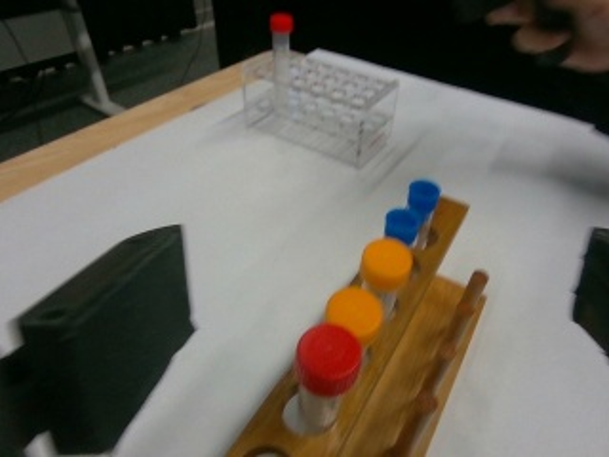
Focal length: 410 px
| the point at [516, 225] or the point at [474, 119] in front | The point at [516, 225] |
| the point at [259, 185] depth value | 16.3 inches |
| the point at [206, 178] distance from lens | 16.7 inches |
